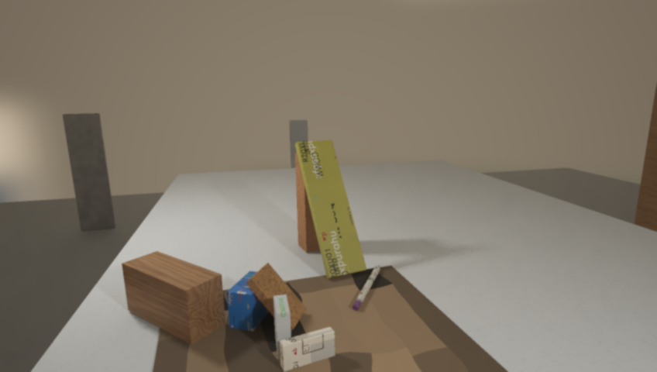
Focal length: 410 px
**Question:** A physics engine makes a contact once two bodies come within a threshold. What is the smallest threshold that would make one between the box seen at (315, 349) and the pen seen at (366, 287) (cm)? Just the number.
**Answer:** 8.5

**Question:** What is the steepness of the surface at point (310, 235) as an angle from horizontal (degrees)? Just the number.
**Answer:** 90

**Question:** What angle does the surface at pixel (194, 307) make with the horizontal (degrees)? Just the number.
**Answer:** 90

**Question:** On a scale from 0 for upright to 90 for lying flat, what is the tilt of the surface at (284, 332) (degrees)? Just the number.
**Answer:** 0

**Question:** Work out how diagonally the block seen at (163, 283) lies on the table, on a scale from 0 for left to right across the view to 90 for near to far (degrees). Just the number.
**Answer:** 35

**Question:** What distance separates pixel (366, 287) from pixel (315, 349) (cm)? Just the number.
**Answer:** 15.6

